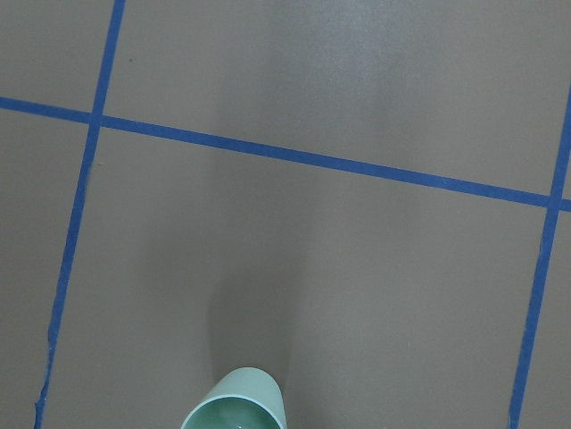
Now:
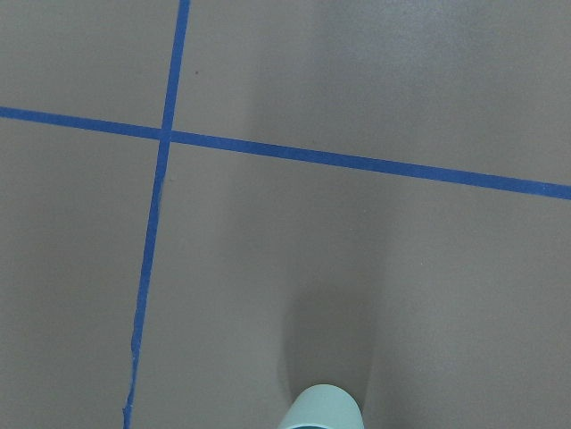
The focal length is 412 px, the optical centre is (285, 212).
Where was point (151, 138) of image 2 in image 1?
[80, 121]
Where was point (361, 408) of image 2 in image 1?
[282, 389]
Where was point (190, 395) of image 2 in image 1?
[110, 385]
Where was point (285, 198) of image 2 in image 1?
[214, 186]
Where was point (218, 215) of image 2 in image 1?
[146, 201]
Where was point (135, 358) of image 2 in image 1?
[51, 348]
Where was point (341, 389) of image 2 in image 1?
[263, 371]
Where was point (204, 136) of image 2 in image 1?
[136, 122]
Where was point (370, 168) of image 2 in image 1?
[295, 159]
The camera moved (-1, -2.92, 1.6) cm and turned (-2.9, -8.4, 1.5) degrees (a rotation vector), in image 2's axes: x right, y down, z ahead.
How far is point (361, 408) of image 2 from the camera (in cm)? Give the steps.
In image 1: (282, 389)
Lens distortion: small
Without the rotation = (282, 389) rotated by (2.9, 8.4, -1.5) degrees = (347, 366)
Parallax in y = 366 - 408 = -42 px
Pixels from centre = 366 - 212 = 154 px
Depth = (focal length · move down - pixels from centre · move ahead) / parallax = (412 · (-2.92) - 154 · 1.6) / (-42) = (-1203.04 - 246.4) / (-42) = -1449.44 / (-42) = 34.5 cm
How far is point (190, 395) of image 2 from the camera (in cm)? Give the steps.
In image 1: (110, 385)
Lens distortion: small
Without the rotation = (110, 385) rotated by (2.9, 8.4, -1.5) degrees = (184, 357)
Parallax in y = 357 - 395 = -38 px
Pixels from centre = 357 - 212 = 145 px
Depth = (focal length · move down - pixels from centre · move ahead) / parallax = (412 · (-2.92) - 145 · 1.6) / (-38) = (-1203.04 - 232) / (-38) = -1435.04 / (-38) = 37.8 cm
